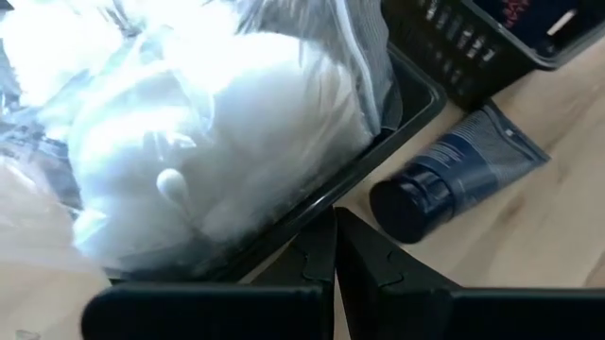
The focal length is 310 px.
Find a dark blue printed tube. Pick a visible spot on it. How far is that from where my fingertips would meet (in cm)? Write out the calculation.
Where the fingertips would meet: pixel (333, 226), depth ≈ 11.0 cm
Dark blue printed tube: pixel (484, 155), depth ≈ 13.6 cm
Forward = object depth - fingertip depth = 13.6 - 11.0 = 2.6 cm
Right of the fingertips ≈ 7.0 cm
Down from the fingertips ≈ -2.7 cm
Total distance = √(forward² + right² + down²) = √(2.6² + 7.0² + (-2.7)²) = 7.9 cm
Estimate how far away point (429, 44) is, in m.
0.158
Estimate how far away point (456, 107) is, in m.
0.169
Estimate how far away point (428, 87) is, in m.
0.095
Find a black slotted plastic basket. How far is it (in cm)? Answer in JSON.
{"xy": [460, 46], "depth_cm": 14.2}
